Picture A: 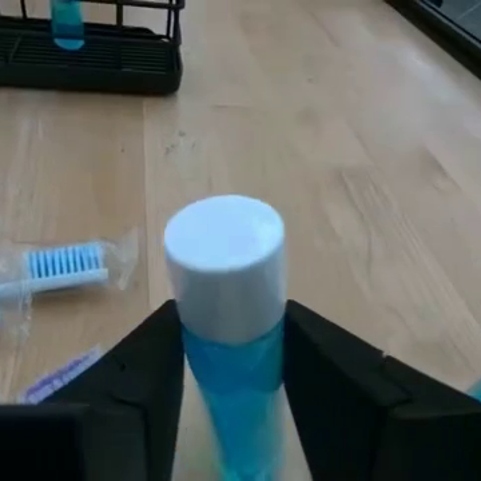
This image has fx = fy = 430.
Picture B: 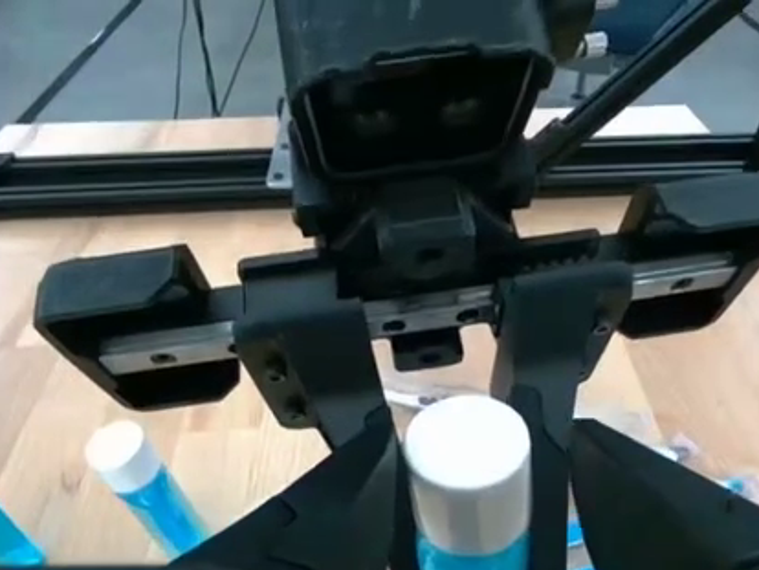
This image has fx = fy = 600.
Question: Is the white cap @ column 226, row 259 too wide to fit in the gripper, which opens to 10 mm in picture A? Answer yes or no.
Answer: Yes

